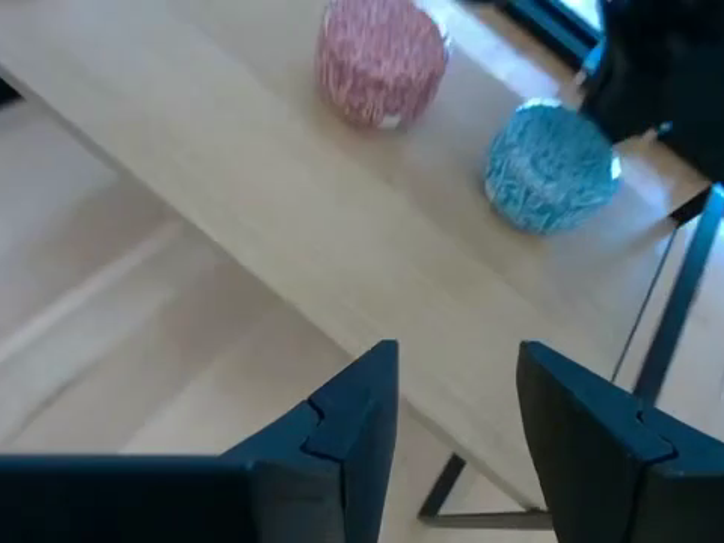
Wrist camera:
Operator: To stop the thin black bar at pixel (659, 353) from being pushed sideways into the pink disc, which side of the thin black bar should a stopper go on, right or left, as the camera sees it? Return JSON.
Robot: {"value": "left"}
Operator: If the gripper was sweeping leftward in the camera view to line up with the thin black bar and stopped now, which describes its error, stopped short or overshot? Return JSON.
Robot: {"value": "overshot"}
